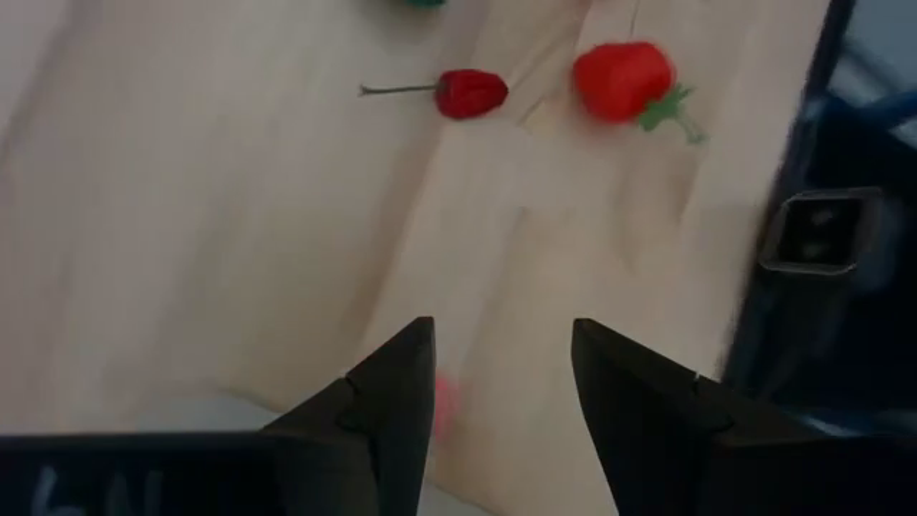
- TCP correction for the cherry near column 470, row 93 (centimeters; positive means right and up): (-0.7, 5.5)
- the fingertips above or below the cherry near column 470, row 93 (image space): below
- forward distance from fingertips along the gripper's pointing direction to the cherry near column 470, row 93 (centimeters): 11.4
